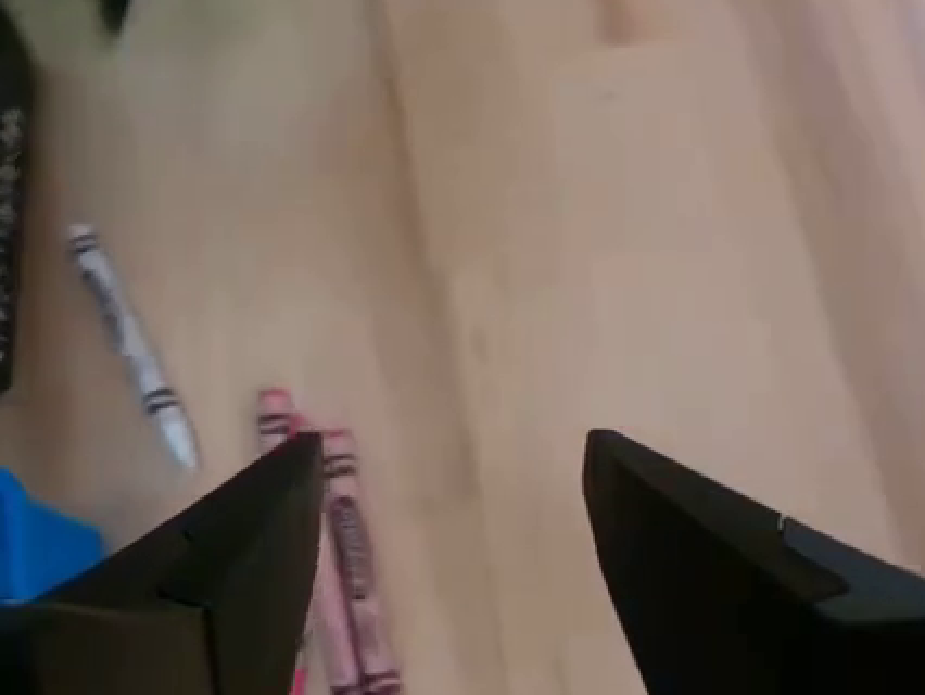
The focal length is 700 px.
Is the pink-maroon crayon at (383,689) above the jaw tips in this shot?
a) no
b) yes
a
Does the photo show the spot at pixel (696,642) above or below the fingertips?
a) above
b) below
b
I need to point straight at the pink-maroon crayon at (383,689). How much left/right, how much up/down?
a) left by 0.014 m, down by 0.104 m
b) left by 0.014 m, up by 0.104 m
a
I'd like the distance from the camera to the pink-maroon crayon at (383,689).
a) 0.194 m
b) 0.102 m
a
